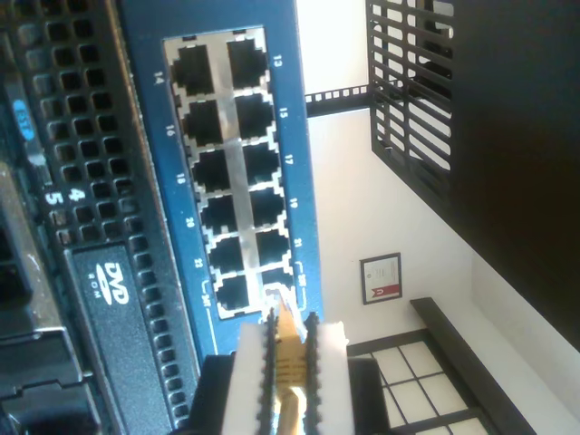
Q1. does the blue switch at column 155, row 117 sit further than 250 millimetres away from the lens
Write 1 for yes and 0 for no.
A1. 0

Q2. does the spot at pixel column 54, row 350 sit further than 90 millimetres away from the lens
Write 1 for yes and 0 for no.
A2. 1

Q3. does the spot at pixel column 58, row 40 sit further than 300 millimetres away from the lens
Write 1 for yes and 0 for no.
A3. 0

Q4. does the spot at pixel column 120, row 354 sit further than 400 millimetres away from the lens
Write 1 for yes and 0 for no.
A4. 0

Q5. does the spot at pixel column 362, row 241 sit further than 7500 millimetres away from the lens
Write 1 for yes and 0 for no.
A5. 0

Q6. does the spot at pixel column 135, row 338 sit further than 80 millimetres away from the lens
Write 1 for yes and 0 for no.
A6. 1

